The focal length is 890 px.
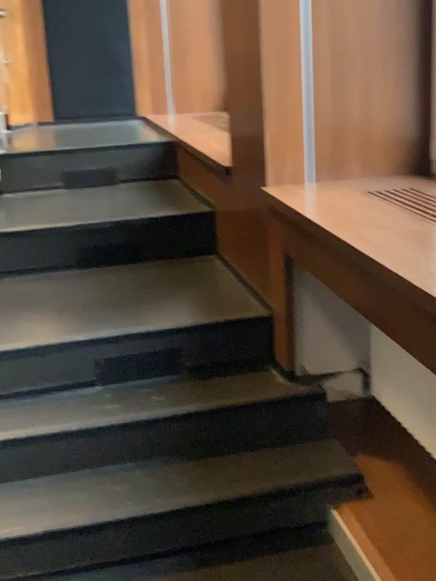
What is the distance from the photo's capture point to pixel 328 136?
3.10 meters

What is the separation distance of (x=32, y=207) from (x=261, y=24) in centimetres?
166

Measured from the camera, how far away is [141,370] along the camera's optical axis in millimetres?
3189

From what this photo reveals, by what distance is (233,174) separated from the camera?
3924 millimetres

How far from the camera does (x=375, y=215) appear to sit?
257 centimetres

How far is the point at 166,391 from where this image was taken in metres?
3.11

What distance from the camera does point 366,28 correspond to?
9.87ft

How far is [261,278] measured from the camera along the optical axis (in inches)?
135

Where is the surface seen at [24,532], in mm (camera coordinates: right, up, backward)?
(-539, -675, -2575)

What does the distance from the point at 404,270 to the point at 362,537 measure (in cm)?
94

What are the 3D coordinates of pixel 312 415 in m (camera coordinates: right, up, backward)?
(0.32, -0.43, -3.05)

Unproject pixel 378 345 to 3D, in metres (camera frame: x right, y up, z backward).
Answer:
(0.59, -0.20, -3.27)

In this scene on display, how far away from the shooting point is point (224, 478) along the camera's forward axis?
2.80m

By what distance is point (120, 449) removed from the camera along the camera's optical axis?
2910mm
